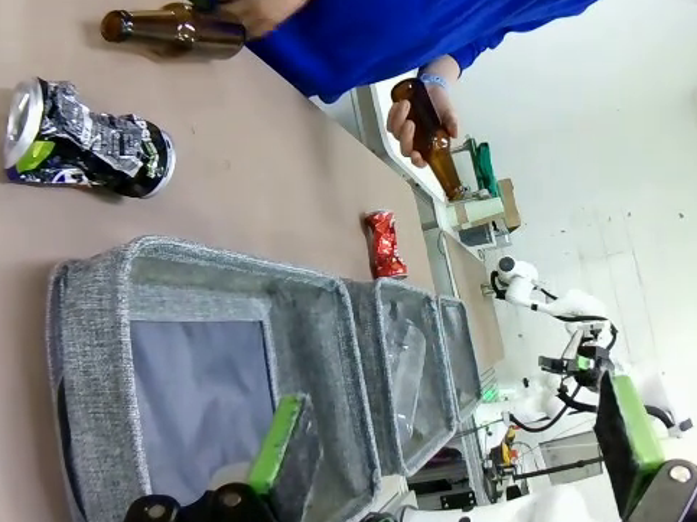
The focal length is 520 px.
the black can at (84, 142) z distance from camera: 29.6 cm
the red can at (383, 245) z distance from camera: 87.5 cm
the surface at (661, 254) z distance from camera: 316.1 cm
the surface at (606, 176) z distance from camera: 339.3 cm
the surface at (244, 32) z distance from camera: 52.1 cm
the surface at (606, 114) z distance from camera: 334.8 cm
